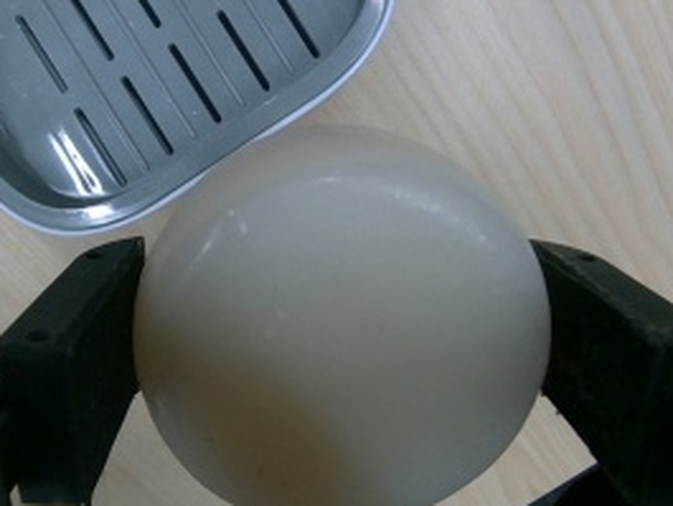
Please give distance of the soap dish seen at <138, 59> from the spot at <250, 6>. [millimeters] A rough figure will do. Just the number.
42
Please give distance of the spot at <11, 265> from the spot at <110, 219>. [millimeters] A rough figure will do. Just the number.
54
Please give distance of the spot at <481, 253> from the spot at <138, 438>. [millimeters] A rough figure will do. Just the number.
214
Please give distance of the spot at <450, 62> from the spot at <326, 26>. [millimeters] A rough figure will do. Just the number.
50
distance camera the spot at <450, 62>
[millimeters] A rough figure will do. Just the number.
209
